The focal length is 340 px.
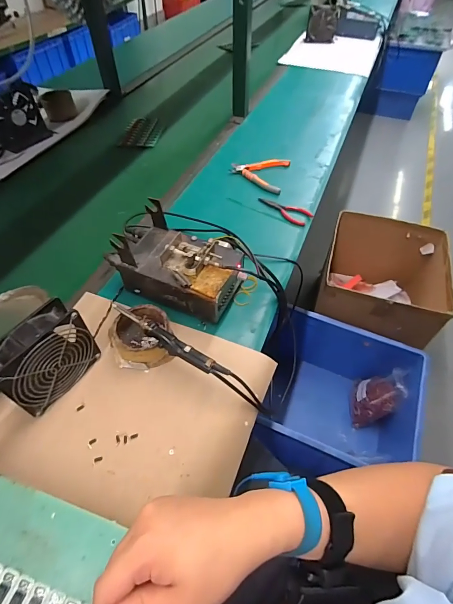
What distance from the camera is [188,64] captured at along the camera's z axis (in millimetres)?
1364

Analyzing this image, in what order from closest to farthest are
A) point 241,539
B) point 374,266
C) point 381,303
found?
point 241,539
point 381,303
point 374,266

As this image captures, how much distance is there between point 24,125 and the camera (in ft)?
2.944

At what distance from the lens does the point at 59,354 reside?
0.433 m

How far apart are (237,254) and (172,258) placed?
0.350 ft

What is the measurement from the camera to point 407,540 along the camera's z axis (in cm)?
31.8

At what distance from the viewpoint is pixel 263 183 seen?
2.538ft

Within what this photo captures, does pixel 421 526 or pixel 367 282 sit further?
pixel 367 282

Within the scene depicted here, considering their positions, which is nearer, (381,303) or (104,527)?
(104,527)

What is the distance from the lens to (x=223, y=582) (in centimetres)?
25.6

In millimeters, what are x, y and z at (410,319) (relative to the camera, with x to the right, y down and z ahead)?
(603, 57, 1090)

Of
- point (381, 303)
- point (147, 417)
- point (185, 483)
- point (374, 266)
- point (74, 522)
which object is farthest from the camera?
point (374, 266)

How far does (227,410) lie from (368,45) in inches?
68.49

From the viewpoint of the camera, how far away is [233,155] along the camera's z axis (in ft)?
2.944

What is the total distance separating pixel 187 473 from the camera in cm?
41.9

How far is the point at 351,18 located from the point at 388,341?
4.838 ft

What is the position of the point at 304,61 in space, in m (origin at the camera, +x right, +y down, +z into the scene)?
(0.318, -0.971, 1.343)

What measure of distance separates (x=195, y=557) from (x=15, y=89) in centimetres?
107.5

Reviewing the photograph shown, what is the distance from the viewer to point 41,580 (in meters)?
0.332

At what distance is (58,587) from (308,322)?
0.980m

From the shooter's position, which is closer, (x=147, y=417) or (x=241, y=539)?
(x=241, y=539)

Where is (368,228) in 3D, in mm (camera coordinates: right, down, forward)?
(610, -317, 1426)

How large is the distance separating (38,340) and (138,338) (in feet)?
0.511
